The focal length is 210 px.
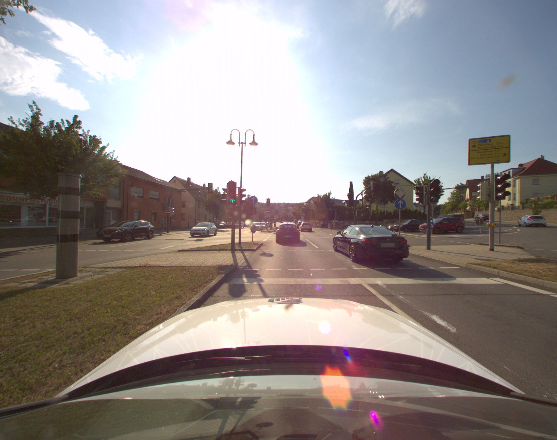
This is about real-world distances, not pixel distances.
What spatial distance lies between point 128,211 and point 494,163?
3399cm

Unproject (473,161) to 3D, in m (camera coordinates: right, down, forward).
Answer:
(9.08, -2.72, 9.92)

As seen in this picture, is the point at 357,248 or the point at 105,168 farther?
the point at 105,168

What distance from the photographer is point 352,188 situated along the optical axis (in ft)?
211

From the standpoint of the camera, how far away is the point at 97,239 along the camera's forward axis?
56.7 ft

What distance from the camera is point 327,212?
146ft

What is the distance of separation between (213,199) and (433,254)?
1572 inches

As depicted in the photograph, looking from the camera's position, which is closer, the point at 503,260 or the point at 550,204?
the point at 503,260

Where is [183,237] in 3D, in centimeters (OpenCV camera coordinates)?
(-1002, 183, 2115)

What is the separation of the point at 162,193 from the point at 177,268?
103ft

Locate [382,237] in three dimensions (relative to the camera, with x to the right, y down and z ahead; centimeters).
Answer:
(328, 62, 683)

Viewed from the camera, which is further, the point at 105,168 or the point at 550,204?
the point at 550,204

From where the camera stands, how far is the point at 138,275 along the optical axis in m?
5.60

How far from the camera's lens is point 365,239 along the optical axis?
700 cm

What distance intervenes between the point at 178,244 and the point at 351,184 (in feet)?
195

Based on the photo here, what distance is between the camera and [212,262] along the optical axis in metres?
7.72

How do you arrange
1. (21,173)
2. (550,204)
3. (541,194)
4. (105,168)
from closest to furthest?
(21,173) < (105,168) < (550,204) < (541,194)

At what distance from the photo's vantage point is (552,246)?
34.7ft

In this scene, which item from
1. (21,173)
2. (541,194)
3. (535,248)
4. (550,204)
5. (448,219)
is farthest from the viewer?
(541,194)

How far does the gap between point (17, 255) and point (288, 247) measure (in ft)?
42.4

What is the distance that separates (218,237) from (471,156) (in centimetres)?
1931

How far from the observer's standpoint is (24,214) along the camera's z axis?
1600 cm

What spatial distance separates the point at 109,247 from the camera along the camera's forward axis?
12.6 metres
